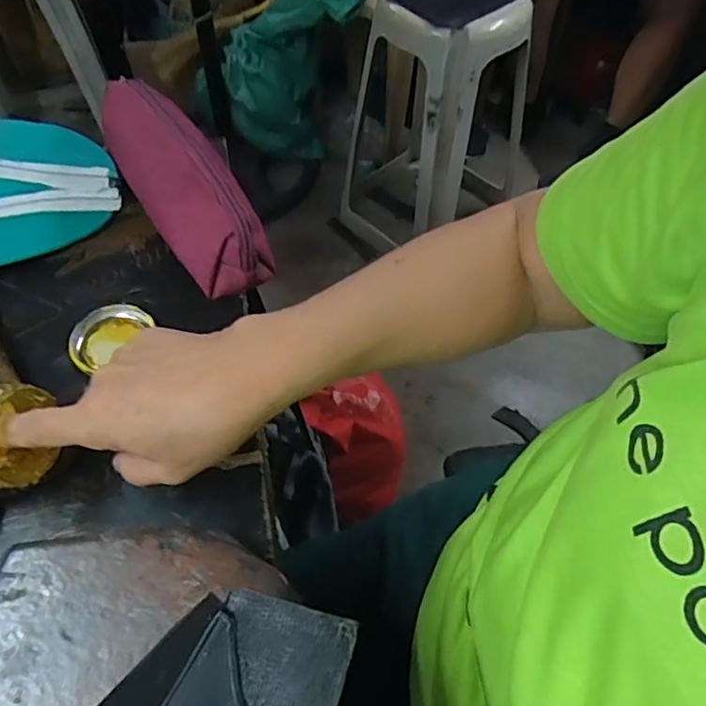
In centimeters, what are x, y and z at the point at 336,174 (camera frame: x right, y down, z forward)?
(-4.6, -48.3, 160.3)

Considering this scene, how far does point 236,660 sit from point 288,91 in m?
1.436

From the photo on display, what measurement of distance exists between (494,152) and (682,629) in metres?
1.582

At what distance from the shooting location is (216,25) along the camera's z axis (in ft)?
4.689

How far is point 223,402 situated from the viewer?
29.7 centimetres

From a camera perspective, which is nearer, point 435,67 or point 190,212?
point 190,212

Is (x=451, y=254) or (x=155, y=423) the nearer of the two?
(x=155, y=423)

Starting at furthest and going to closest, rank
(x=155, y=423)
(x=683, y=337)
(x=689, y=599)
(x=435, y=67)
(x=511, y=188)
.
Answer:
(x=511, y=188) → (x=435, y=67) → (x=155, y=423) → (x=683, y=337) → (x=689, y=599)

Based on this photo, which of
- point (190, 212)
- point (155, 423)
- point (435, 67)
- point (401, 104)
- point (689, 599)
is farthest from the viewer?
point (401, 104)

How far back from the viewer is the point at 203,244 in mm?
441

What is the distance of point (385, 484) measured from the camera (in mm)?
1055

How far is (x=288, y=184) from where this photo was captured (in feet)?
5.144

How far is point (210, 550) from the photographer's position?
1.086 feet

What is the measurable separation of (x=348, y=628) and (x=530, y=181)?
1.419m

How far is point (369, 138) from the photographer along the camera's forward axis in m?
1.689

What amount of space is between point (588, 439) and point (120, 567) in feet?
0.835

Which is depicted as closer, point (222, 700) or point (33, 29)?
point (222, 700)

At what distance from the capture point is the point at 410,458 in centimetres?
118.3

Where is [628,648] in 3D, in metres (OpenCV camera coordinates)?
(0.103, 0.111, 0.223)

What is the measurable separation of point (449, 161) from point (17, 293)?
92.7 cm

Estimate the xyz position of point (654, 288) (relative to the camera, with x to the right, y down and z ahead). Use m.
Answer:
(0.126, -0.027, 0.248)

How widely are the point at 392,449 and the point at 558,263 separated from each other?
74.6cm

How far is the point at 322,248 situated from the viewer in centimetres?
139.6
